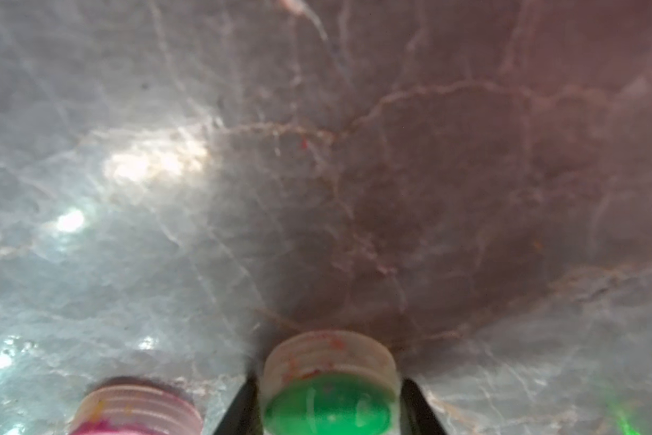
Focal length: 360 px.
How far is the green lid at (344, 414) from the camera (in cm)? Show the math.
Actual size ≈ 2.9 cm
Edges: (268, 403), (391, 421)
Size in pixels = √((391 - 268)² + (421 - 403)²) = 124 px
Distance from the camera = focal length · actual size / size in pixels = 360 · 2.9 / 124 = 8.4 cm
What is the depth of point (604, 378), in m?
0.099
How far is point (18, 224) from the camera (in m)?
0.067
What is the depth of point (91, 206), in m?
0.065
